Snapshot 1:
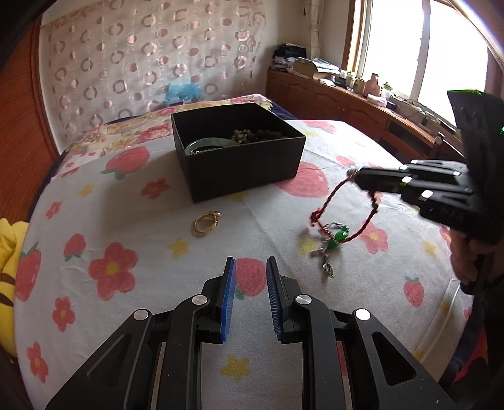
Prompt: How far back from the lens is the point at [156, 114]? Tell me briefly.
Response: The point at [156, 114] lies at roughly 41.8in from the camera.

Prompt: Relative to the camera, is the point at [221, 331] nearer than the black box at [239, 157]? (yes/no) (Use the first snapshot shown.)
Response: yes

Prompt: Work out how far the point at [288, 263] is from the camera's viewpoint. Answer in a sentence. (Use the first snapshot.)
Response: The camera sees the point at [288, 263] at a depth of 6.1in.

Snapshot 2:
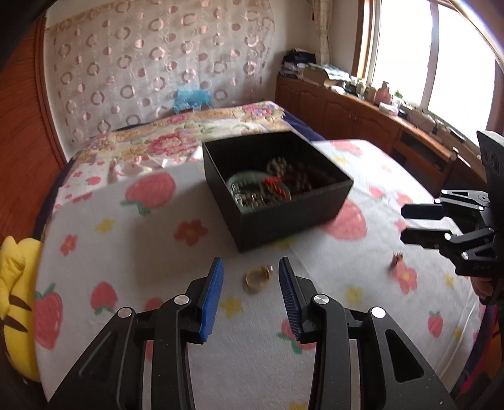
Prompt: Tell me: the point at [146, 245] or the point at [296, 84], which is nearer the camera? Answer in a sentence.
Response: Of the point at [296, 84] and the point at [146, 245], the one nearer the lens is the point at [146, 245].

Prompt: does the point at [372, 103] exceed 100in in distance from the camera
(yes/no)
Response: no

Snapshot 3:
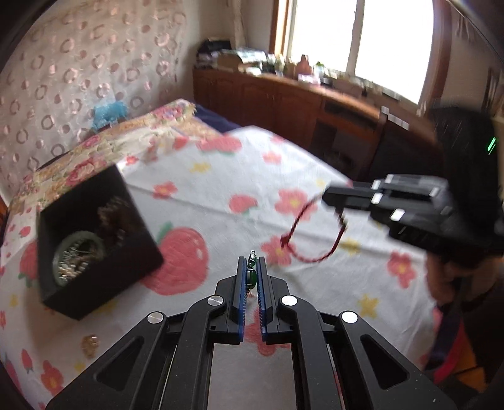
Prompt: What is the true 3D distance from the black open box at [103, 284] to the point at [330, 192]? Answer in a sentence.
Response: Between the black open box at [103, 284] and the point at [330, 192], the distance is 8.3in.

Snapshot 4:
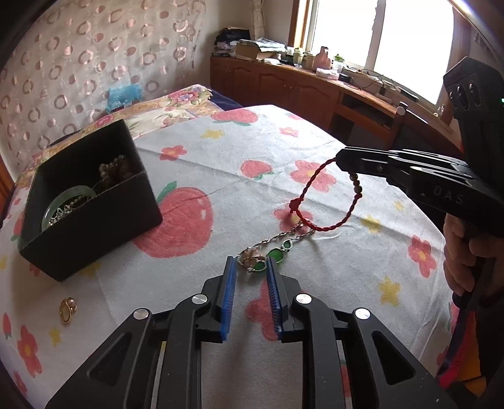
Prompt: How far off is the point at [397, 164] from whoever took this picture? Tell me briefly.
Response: The point at [397, 164] sits 3.8in from the camera.

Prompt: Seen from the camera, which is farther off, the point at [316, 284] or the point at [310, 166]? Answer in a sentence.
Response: Comparing how far the point at [316, 284] and the point at [310, 166] are from the camera, the farther is the point at [310, 166].

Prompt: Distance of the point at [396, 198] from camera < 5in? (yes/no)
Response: no

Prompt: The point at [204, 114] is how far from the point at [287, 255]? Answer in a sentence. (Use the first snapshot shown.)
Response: The distance separating the point at [287, 255] and the point at [204, 114] is roughly 8.3in.

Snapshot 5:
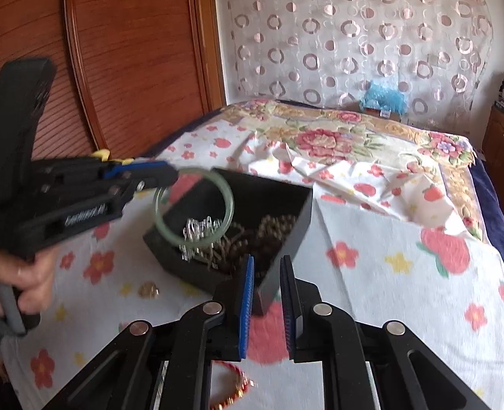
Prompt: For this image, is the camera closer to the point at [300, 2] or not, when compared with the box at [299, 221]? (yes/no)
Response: no

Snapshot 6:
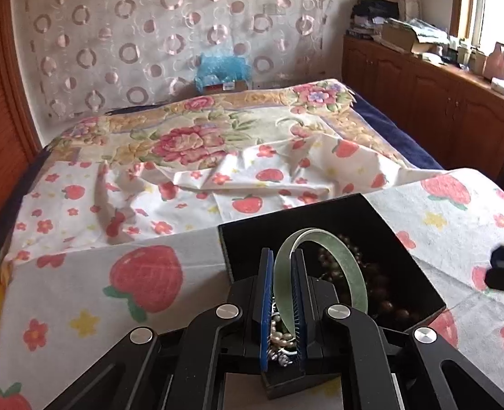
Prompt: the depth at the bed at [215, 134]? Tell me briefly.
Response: Measured from the camera, the bed at [215, 134] is 40.6in away.

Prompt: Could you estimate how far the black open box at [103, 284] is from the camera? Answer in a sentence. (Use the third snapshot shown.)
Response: The black open box at [103, 284] is at a depth of 4.8in.

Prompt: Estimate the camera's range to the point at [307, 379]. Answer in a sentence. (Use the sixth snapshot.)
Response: Along the camera's viewing axis, the point at [307, 379] is 5.3in out.

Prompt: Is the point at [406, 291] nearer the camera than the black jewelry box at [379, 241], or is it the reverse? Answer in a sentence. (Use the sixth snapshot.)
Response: The nearer to the camera, of the point at [406, 291] and the black jewelry box at [379, 241], is the point at [406, 291].

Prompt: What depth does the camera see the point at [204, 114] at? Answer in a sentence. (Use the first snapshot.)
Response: The distance between the camera and the point at [204, 114] comes out to 9.3in.

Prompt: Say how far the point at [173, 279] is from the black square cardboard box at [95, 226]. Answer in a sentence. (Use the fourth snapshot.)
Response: The 3D distance between the point at [173, 279] and the black square cardboard box at [95, 226] comes to 2.8in.

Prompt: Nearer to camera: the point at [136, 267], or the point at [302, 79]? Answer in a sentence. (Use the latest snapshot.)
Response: Of the point at [136, 267] and the point at [302, 79], the shallower in depth is the point at [136, 267].

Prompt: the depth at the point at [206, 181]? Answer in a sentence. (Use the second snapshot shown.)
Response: The image puts the point at [206, 181] at a depth of 10.0in.

